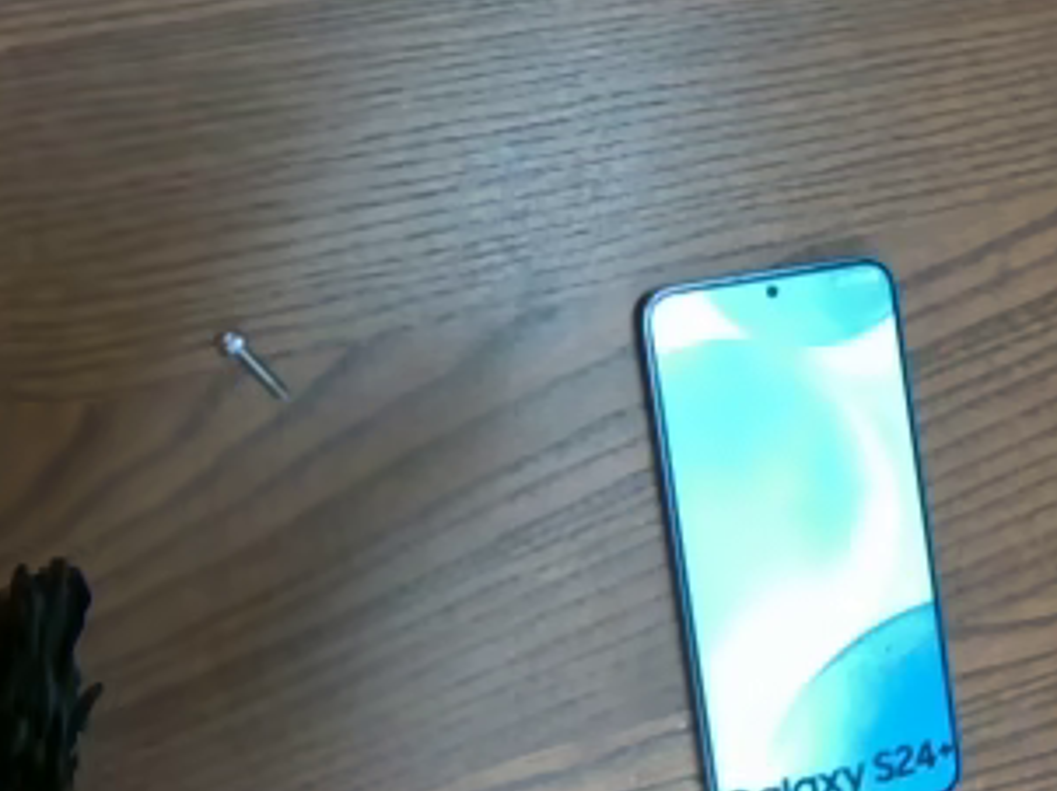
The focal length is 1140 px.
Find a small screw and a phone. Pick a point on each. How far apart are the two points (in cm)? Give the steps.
Small screw: at (243, 355), depth ≈ 29.1 cm
Phone: at (771, 348), depth ≈ 31.5 cm
Offset across the image ≈ 13.8 cm
Depth offset = 31.5 - 29.1 = 2.4 cm
Distance = sqrt(offset across the image^2 + depth offset^2) = sqrt(13.8^2 + 2.4^2) = 14.0 cm
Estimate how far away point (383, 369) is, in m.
0.299
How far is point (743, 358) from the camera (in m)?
0.313
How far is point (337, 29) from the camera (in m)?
0.299
